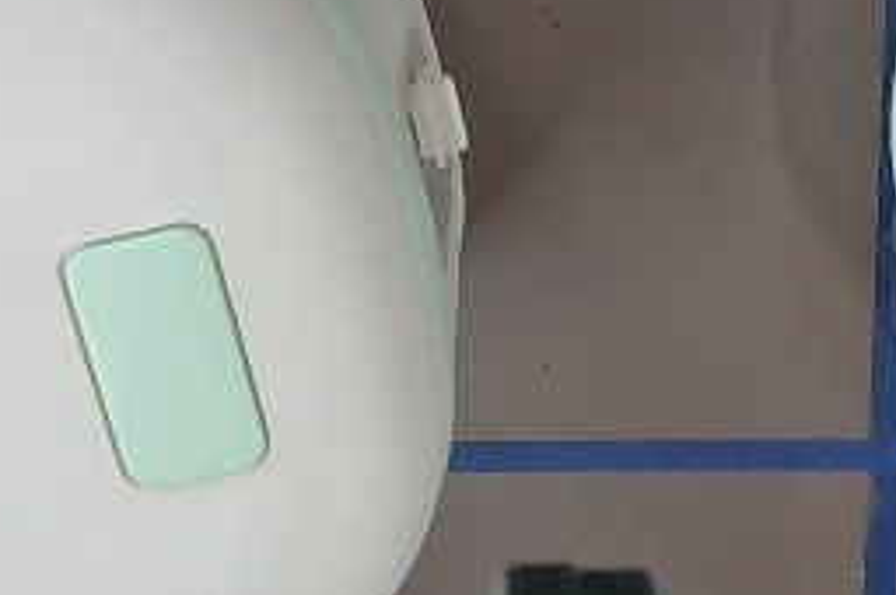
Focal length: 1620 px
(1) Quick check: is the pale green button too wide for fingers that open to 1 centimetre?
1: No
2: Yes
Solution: 2
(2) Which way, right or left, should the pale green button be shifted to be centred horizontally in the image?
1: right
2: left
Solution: 1
